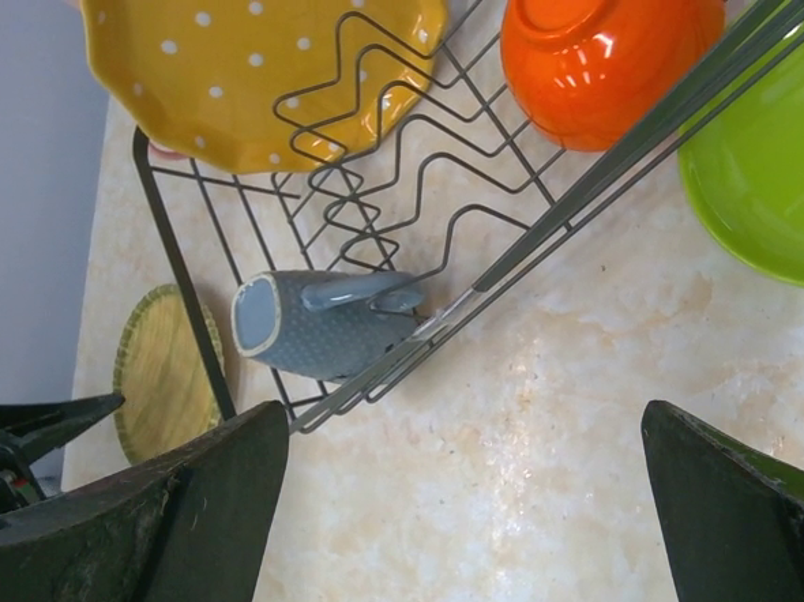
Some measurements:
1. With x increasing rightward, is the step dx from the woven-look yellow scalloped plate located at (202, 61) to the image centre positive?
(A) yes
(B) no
(A)
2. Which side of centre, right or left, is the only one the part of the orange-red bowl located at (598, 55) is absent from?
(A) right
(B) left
(B)
